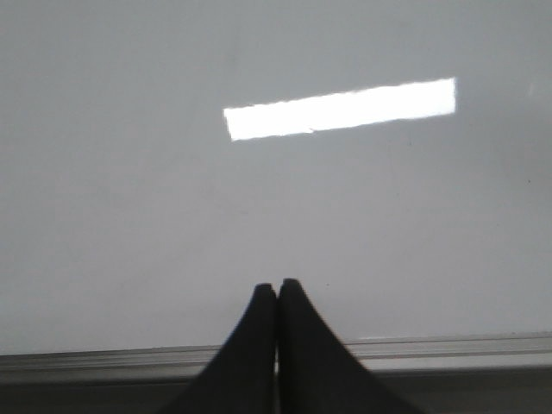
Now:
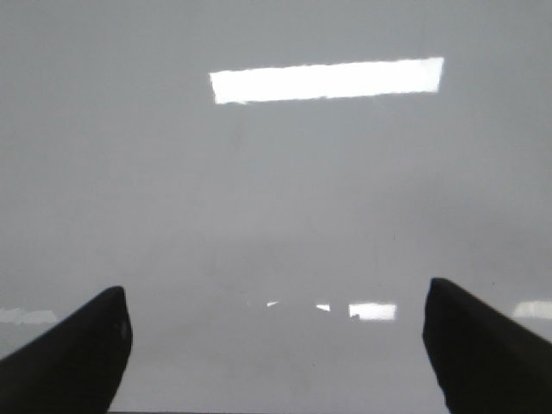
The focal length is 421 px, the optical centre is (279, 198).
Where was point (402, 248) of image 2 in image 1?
[421, 153]
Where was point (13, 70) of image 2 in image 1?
[9, 15]
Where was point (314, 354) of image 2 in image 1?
[329, 275]
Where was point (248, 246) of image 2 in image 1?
[250, 164]
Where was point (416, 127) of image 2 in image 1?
[424, 27]
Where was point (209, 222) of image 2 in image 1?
[206, 142]
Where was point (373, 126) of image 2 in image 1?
[377, 30]
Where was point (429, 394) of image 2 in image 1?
on the gripper
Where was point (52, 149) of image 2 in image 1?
[44, 84]
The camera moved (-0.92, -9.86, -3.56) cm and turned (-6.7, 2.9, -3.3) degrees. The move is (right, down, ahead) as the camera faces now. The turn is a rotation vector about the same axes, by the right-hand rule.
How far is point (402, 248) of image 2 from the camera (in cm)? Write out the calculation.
Same point in image 1: (421, 153)
Lens distortion: small
Without the rotation = (421, 153) rotated by (6.7, -2.9, 3.3) degrees = (404, 111)
Disparity in y = 111 - 248 = -137 px
Pixels from centre = 111 - 198 = -87 px
Depth = (focal length × move down - pixels from centre × move ahead) / disparity = (421 × (-9.86) - (-87) × (-3.56)) / (-137) = (-4151.06 - 309.72) / (-137) = -4460.78 / (-137) = 32.6 cm
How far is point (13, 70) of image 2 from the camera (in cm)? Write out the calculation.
Same point in image 1: (9, 15)
Lens distortion: small
Without the rotation = (9, 15) rotated by (6.7, -2.9, 3.3) degrees = (-27, -73)
Disparity in y = -73 - 70 = -143 px
Pixels from centre = -73 - 198 = -271 px
Depth = (focal length × move down - pixels from centre × move ahead) / disparity = (421 × (-9.86) - (-271) × (-3.56)) / (-143) = (-4151.06 - 964.76) / (-143) = -5115.82 / (-143) = 35.8 cm
